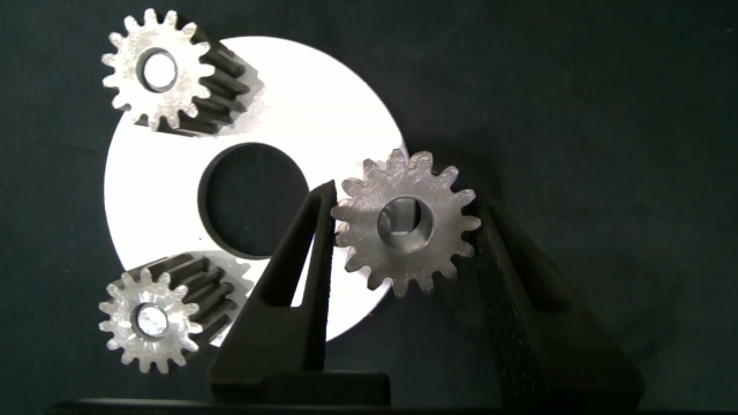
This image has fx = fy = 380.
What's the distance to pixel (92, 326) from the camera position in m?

About 0.182 metres.

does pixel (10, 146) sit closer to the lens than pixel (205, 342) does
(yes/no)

No.

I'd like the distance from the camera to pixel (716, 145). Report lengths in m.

About 0.153 metres.

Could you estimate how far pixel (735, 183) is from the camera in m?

About 0.154 metres.

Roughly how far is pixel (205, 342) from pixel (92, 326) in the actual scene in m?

About 0.080 metres.

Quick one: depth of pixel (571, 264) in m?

About 0.162 metres.

